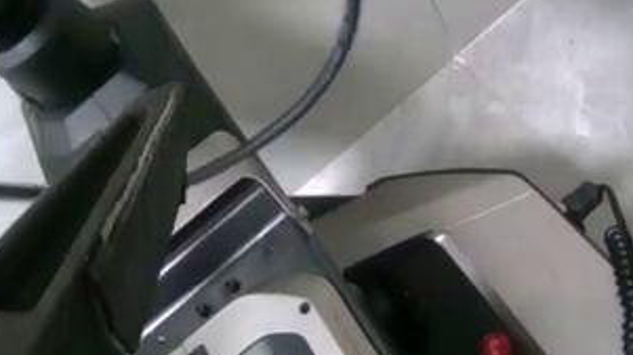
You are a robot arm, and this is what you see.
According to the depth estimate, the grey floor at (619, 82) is 0.865 meters from the camera.
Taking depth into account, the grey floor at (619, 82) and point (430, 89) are 0.274 meters apart.
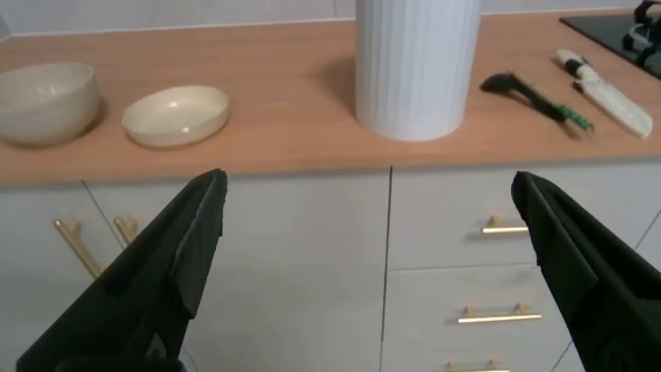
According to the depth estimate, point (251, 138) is 0.468 meters from the camera.
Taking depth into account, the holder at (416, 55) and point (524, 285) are 0.462 meters apart.
